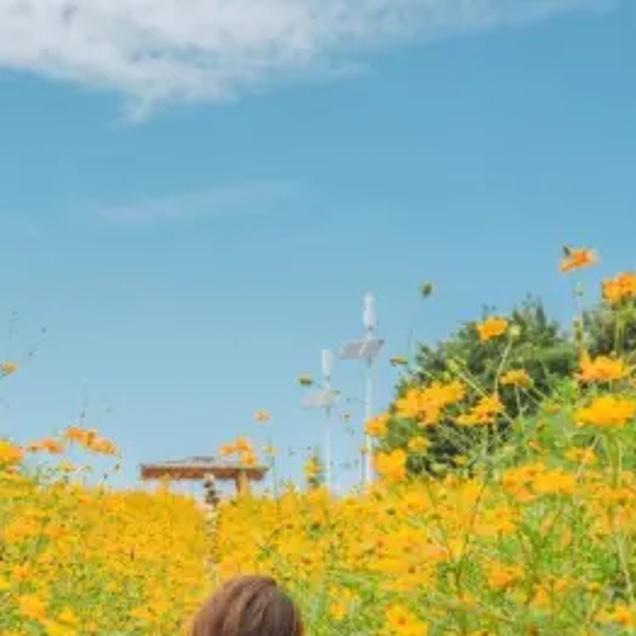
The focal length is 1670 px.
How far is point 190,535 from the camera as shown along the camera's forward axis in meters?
11.7

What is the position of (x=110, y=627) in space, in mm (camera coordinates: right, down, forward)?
(-727, 1086, 5773)

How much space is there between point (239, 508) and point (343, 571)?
14.0ft

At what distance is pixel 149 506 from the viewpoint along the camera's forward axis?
48.2 ft

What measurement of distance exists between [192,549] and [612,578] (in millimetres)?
7298

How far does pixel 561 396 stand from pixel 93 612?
199 cm

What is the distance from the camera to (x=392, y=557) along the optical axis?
3.93 meters

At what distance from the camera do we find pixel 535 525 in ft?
11.9

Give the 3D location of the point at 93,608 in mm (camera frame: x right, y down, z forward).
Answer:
(-773, 1000, 5671)

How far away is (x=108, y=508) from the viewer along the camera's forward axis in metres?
8.01

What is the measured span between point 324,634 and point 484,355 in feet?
19.6

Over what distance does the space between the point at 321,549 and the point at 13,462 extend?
106cm

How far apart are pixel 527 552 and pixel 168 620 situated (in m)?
3.32

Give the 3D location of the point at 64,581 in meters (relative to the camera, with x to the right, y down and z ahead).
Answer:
(-0.91, 0.95, 5.94)

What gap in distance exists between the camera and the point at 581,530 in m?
3.44

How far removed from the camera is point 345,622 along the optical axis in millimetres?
4903

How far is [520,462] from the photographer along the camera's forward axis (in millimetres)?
4259

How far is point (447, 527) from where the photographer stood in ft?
11.4
